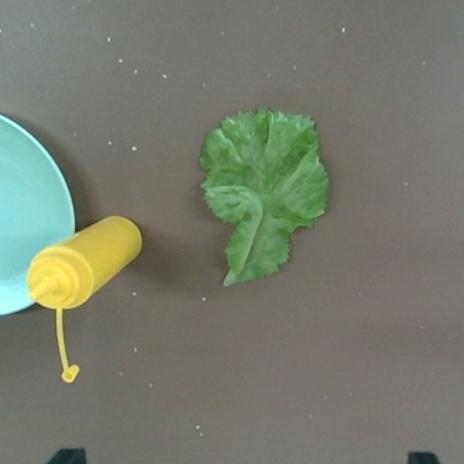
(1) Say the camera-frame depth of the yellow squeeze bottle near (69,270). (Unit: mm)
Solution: 379
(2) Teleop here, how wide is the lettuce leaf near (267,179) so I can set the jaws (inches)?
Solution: 4.4
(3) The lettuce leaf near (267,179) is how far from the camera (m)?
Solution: 0.499
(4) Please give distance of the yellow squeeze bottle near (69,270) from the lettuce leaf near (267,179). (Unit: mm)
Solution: 196
